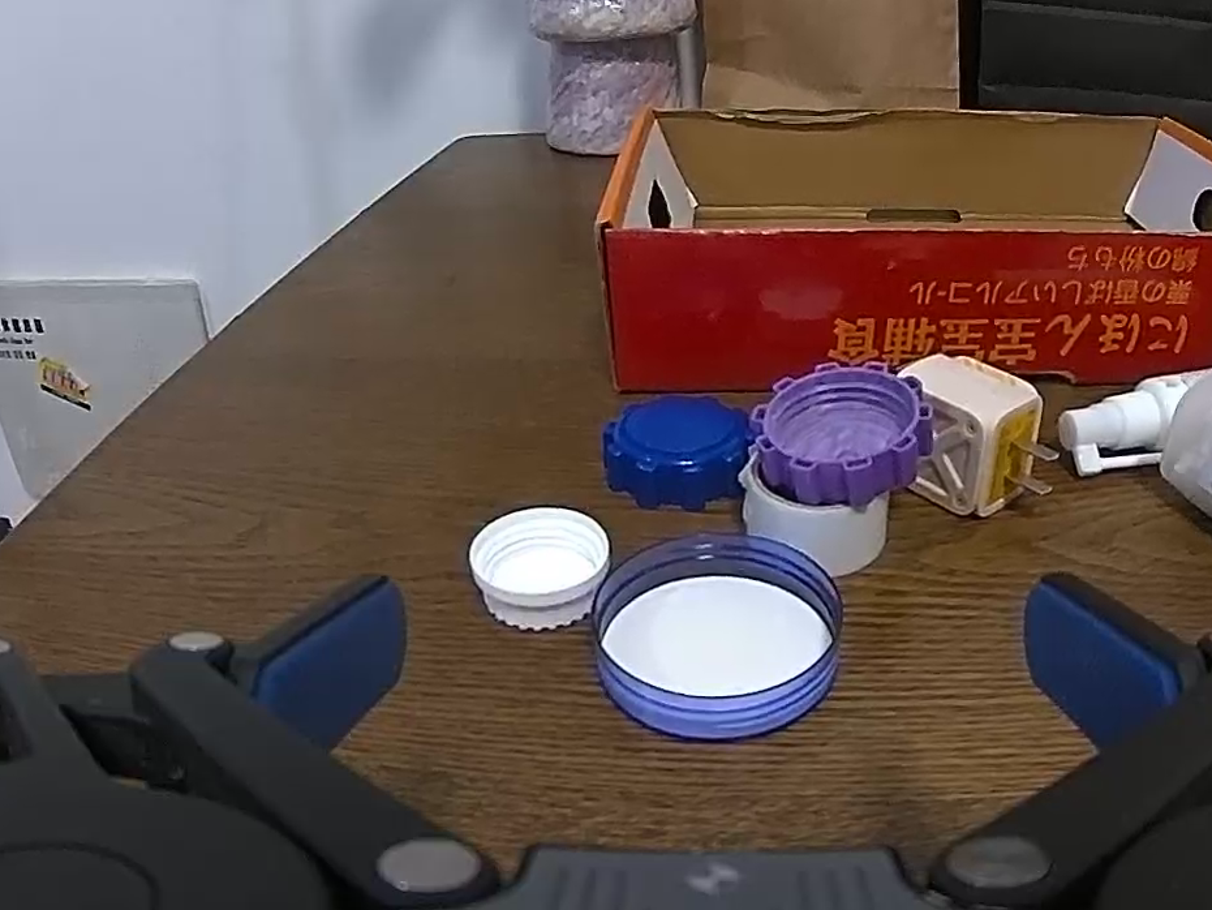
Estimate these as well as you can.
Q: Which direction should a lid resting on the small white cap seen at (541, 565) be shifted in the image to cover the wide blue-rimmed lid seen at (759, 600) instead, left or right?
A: right
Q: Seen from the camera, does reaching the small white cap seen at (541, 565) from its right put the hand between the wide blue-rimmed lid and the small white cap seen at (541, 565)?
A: yes
